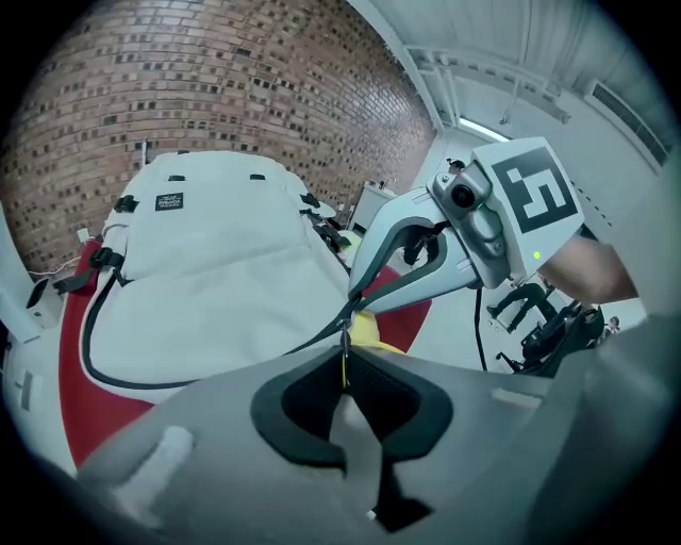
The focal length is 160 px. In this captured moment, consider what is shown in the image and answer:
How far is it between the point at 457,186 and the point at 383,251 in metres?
0.07

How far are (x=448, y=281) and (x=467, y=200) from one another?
63mm

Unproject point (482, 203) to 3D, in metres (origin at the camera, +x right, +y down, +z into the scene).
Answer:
(0.103, -0.047, 0.092)

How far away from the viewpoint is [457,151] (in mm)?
2518

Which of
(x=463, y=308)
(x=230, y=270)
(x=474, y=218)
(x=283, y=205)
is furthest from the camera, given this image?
(x=463, y=308)

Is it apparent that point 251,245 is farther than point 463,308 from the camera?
No

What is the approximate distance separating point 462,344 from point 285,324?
2.05 m

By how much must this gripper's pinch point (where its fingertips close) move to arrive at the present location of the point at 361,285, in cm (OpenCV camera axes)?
(0.7, -3.8, 2.3)

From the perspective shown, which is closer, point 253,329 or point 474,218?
point 474,218

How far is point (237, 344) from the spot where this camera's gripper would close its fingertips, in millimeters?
95

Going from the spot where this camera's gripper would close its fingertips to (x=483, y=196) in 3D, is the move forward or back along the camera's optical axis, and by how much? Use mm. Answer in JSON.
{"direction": "back", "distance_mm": 26}

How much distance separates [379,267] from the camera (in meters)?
0.13

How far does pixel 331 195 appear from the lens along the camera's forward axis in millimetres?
1857

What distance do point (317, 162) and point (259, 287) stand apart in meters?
1.67

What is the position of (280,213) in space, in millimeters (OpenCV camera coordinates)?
(-99, -85, 238)

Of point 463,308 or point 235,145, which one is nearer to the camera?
point 235,145

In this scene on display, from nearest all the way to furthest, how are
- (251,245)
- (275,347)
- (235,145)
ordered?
(275,347)
(251,245)
(235,145)

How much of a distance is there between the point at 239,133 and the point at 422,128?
2.99 meters

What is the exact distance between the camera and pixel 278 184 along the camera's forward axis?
29.2 centimetres

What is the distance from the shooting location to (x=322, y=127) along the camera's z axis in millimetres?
1191

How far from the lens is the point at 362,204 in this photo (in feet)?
7.47

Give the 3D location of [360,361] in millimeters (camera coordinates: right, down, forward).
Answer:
(10, 57, 89)

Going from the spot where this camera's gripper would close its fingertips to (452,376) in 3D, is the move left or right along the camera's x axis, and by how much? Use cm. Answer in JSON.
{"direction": "right", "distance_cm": 3.9}

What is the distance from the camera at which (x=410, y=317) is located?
287 millimetres

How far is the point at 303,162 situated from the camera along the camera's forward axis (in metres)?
1.32

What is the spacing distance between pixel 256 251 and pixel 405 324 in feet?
0.87

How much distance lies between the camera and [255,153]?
0.99 meters
